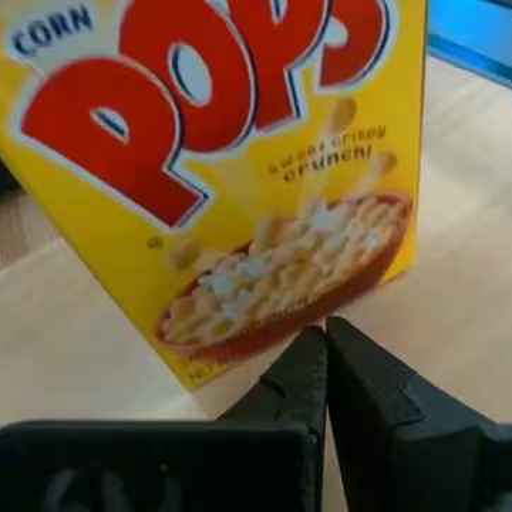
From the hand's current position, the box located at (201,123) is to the left.
